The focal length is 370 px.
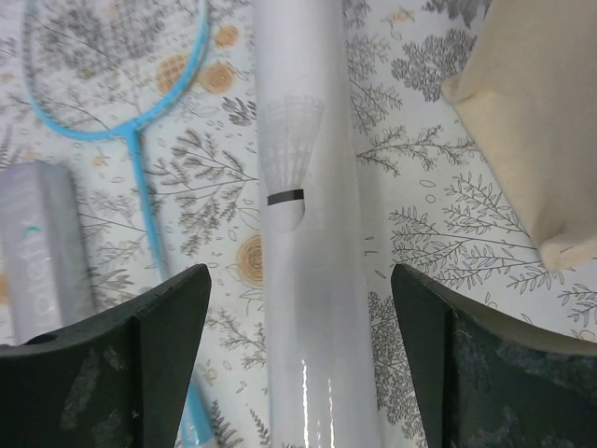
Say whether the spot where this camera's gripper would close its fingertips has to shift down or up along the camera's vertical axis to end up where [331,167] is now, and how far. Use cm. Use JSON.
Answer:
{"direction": "up", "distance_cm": 5.4}

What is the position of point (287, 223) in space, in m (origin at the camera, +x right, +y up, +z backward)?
(-0.008, 0.003, -0.213)

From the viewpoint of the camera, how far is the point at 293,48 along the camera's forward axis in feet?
0.755

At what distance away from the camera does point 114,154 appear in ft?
1.050

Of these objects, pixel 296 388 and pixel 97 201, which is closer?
pixel 296 388

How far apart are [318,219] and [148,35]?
0.258 meters

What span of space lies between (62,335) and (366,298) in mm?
162

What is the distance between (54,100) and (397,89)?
0.316 metres

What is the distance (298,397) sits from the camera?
7.65 inches

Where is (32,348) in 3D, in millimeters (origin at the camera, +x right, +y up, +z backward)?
(-51, -23, -69)

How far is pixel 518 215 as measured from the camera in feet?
0.790

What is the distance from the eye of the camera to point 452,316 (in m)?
0.091

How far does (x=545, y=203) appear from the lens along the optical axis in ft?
0.727

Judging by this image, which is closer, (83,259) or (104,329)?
(104,329)

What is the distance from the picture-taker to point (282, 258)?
211 millimetres

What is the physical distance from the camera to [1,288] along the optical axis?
324 mm

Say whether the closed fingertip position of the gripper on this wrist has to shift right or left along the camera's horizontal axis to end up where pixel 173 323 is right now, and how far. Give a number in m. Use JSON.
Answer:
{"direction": "left", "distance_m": 0.037}

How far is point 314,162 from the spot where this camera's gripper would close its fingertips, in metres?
0.086

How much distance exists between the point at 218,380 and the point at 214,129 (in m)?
0.198

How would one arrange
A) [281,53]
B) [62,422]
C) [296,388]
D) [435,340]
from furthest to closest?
[281,53], [296,388], [435,340], [62,422]

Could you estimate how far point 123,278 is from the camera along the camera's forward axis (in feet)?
0.982

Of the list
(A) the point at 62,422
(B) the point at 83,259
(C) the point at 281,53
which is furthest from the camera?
(B) the point at 83,259

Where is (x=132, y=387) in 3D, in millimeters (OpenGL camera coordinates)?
(-40, -37, -85)

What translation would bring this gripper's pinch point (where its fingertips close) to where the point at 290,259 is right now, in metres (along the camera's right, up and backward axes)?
(-0.005, 0.002, -0.060)

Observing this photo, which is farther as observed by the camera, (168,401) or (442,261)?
(442,261)

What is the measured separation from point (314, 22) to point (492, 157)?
148mm

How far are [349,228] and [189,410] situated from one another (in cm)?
17.2
